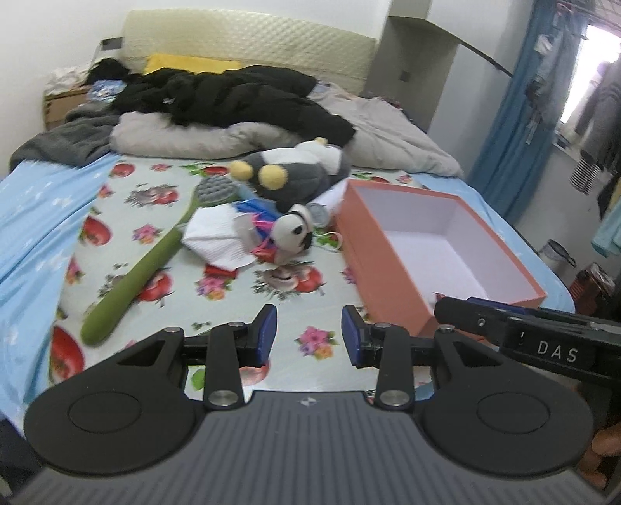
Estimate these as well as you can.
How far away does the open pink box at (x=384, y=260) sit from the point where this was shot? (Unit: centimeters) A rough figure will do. 41
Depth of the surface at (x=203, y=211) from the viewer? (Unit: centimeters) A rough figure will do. 50
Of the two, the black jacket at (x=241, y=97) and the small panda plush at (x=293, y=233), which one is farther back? black jacket
